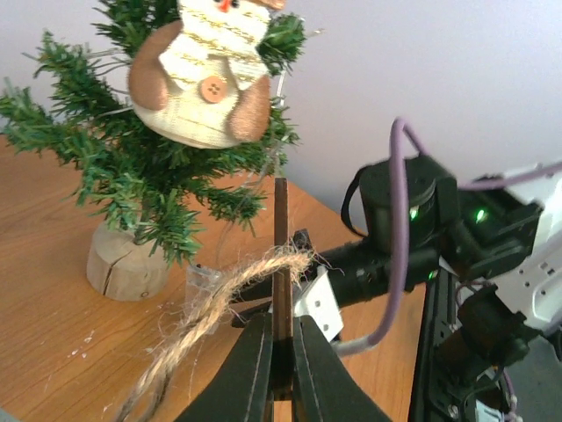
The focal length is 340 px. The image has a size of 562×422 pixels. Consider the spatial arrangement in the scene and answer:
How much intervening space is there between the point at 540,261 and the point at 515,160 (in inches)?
13.21

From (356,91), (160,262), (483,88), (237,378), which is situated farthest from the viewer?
(356,91)

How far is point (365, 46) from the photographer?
723mm

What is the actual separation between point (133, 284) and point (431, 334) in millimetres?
473

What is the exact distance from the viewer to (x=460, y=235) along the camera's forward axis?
28.9 cm

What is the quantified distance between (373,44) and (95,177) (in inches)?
26.21

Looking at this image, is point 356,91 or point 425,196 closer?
point 425,196

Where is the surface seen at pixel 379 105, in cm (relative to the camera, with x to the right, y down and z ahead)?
(22.2, -23.1, 74.8)

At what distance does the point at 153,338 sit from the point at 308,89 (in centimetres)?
64.6

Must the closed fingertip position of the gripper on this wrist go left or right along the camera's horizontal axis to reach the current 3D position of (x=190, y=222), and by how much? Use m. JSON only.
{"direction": "left", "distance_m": 0.065}

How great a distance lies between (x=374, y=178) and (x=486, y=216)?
113 mm

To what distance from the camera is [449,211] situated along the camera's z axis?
0.906 feet

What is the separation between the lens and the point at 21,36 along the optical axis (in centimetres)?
49.5

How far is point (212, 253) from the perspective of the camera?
0.52 meters

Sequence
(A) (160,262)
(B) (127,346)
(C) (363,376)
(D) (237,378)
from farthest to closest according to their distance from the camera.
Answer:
(C) (363,376), (A) (160,262), (B) (127,346), (D) (237,378)

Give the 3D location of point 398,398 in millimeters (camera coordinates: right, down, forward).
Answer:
(158, 245, 447)

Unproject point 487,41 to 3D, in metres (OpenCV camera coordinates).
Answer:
(0.385, -0.312, 0.623)

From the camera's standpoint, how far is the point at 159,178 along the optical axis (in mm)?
277

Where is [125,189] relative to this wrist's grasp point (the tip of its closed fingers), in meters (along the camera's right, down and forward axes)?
(-0.106, -0.050, 0.140)

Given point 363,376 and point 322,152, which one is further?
point 322,152

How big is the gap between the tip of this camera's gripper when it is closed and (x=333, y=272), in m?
0.22

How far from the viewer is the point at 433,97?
0.69 meters

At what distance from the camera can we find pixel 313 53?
30.64 inches

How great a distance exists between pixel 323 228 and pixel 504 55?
46.1 centimetres

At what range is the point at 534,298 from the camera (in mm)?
411

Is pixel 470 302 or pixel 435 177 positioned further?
pixel 470 302

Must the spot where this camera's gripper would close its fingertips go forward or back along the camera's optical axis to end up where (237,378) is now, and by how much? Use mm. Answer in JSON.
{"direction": "back", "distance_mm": 33}
